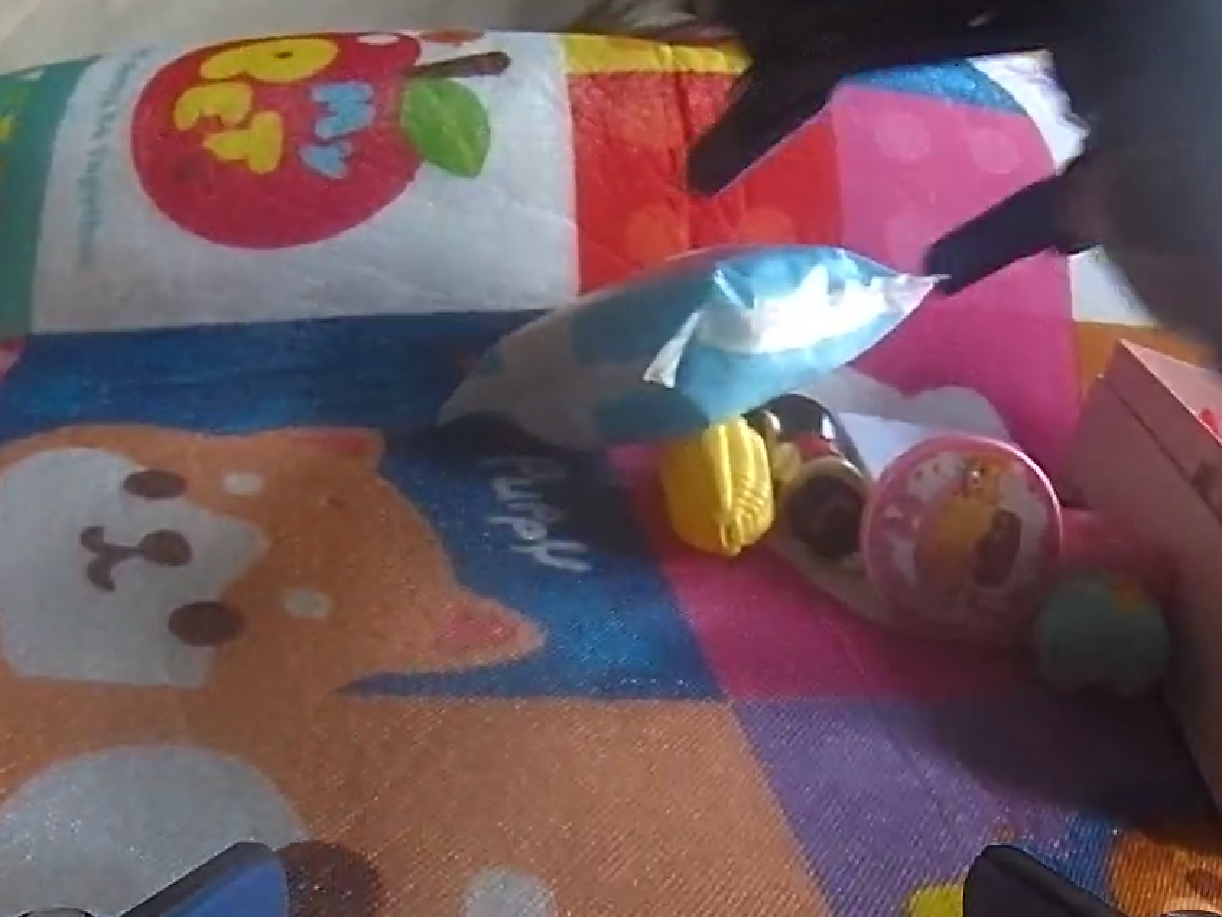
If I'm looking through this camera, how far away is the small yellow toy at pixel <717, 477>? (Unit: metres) Somewhere near 0.288 metres.
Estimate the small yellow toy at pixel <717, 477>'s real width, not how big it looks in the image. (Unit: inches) roughly 1.2 inches
